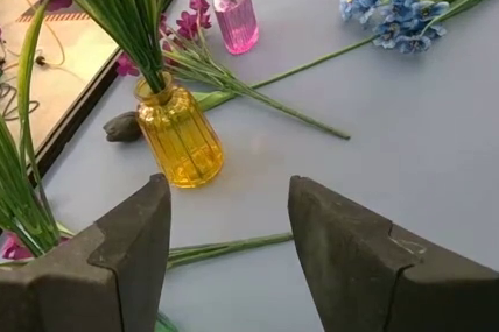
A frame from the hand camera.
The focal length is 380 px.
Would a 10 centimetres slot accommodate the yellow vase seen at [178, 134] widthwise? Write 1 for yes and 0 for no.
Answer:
1
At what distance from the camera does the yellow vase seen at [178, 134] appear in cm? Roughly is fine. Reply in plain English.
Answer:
Looks like 33 centimetres.
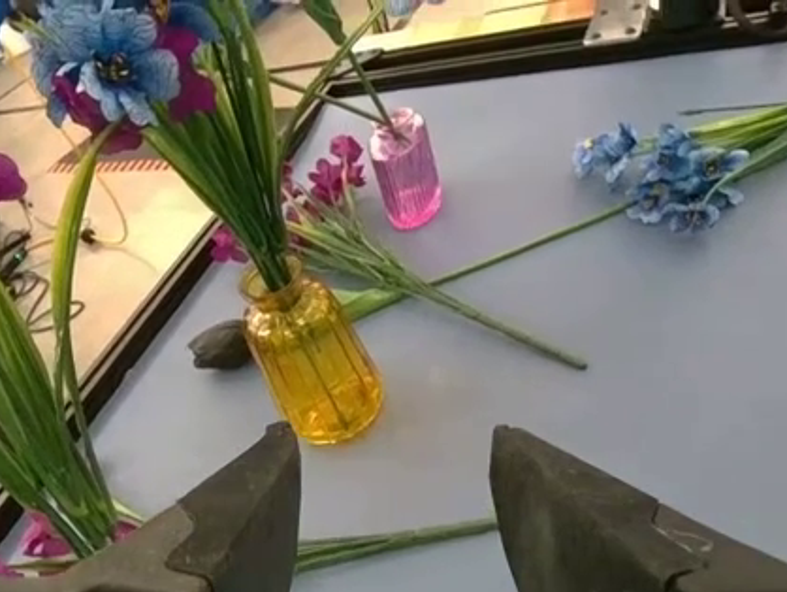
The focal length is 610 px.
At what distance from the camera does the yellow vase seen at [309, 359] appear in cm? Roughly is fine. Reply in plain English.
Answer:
Looks like 33 centimetres.
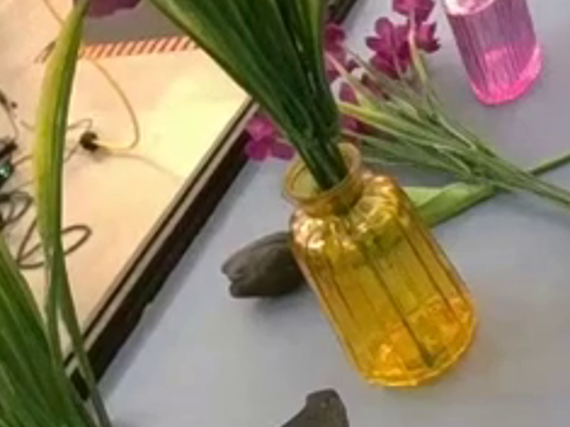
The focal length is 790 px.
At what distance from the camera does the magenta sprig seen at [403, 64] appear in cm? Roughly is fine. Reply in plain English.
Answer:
Looks like 52 centimetres.
